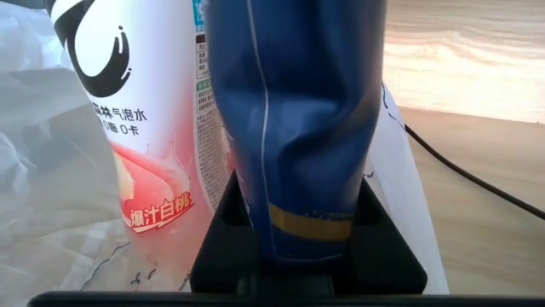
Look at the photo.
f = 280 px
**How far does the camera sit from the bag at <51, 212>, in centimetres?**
The depth is 17.8 centimetres.

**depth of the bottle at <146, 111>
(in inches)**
That's 4.3 inches.

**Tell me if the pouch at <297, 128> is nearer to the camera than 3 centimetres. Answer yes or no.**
no

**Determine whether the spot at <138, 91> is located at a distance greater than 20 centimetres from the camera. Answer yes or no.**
no

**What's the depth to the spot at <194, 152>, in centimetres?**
The spot at <194, 152> sits about 13.1 centimetres away.

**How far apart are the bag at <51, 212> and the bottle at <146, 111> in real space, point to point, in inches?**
Roughly 5.0 inches in a straight line.

